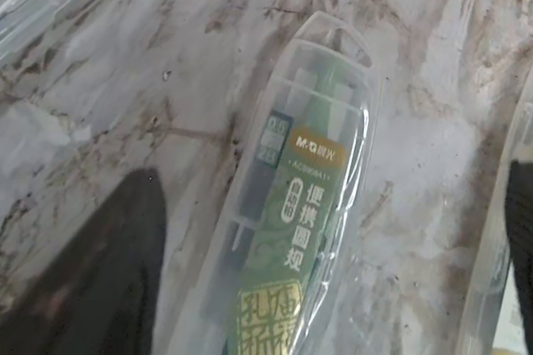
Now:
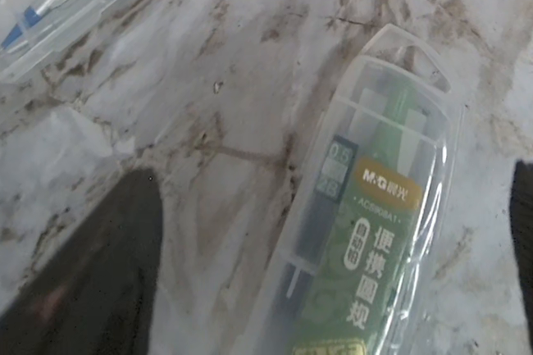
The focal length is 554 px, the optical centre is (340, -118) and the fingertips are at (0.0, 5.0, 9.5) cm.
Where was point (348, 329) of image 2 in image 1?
[285, 272]
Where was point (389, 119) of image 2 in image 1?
[319, 93]
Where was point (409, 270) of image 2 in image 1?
[337, 218]
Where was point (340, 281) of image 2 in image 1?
[278, 233]
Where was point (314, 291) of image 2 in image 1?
[256, 243]
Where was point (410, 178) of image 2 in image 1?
[338, 142]
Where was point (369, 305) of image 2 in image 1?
[303, 250]
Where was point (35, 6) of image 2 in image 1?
out of view
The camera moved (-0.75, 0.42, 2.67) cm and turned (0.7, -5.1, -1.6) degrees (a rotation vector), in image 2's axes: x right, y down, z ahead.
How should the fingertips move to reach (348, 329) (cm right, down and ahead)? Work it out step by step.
Same point in image 1: (285, 272)
Lens distortion: small
With the camera's turn undone = (285, 272) rotated by (-0.7, 5.1, 1.6) degrees = (323, 279)
Disparity in y = 279 - 329 = -50 px
Pixels from centre = 279 - (-118) = 397 px
Depth = (focal length * move down - pixels from centre * move ahead) / disparity = (554 * 0.42 - 397 * 2.67) / (-50) = (232.68 - 1059.99) / (-50) = -827.31 / (-50) = 16.5 cm
Right of the camera ~ 0.3 cm
Down from the camera ~ 12.5 cm
Offset = (right, down, depth) - fingertips = (0.3, 12.5, 16.5) - (0.0, 5.0, 9.5) = (0.3, 7.5, 7.0) cm
Would the fingertips close on that exact spot? no
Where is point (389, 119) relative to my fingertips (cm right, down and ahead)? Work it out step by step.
Same point in image 1: (319, 93)
Lens distortion: small
With the camera's turn undone = (319, 93) rotated by (-0.7, 5.1, 1.6) degrees = (362, 101)
Disparity in x = 362 - 389 = -27 px
Pixels from centre = 362 - 340 = 22 px
Depth = (focal length * move right - pixels from centre * move ahead) / disparity = (554 * (-0.75) - 22 * 2.67) / (-27) = (-415.5 - 58.74) / (-27) = -474.24 / (-27) = 17.6 cm
Right of the camera ~ 1.6 cm
Down from the camera ~ 7.0 cm
Offset = (right, down, depth) - fingertips = (1.6, 7.0, 17.6) - (0.0, 5.0, 9.5) = (1.6, 2.0, 8.1) cm
Would the fingertips close on that exact spot? no
